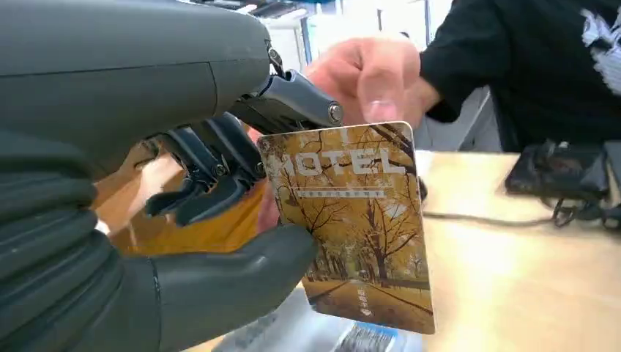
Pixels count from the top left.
(1) What's the range from the camera to the spot at pixel (296, 26)?
Solution: 547 millimeters.
